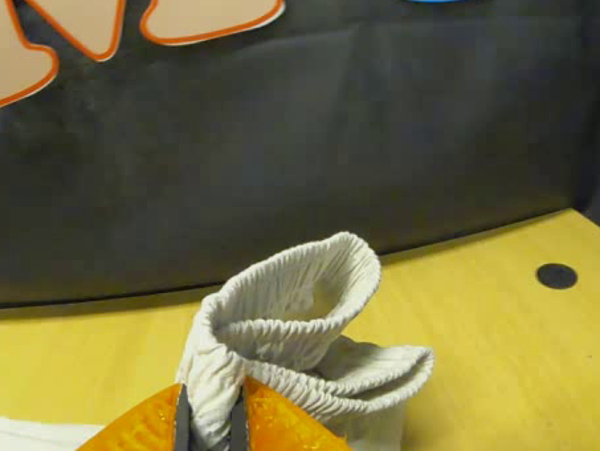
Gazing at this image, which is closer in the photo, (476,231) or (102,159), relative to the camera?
(102,159)

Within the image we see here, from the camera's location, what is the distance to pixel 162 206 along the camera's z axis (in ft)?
1.54

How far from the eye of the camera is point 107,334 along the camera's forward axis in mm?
480

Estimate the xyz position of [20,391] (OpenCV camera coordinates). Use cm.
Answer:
(-31.3, 23.2, 38.4)

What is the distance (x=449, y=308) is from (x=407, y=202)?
0.534 feet

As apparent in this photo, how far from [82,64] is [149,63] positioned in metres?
0.07

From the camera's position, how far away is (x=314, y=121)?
1.488 ft

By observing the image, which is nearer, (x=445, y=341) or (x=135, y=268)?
(x=445, y=341)

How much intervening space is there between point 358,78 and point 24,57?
36.2 cm

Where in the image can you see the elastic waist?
(300, 308)

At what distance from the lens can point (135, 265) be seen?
1.676 feet

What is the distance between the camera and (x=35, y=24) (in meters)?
0.33

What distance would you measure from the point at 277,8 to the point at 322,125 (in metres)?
0.15

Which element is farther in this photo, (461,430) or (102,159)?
(102,159)

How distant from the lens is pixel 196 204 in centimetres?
47.8

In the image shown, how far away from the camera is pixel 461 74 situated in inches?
18.45

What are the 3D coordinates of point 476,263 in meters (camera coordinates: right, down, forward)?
(0.235, 0.057, 0.525)

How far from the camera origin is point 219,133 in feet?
1.44
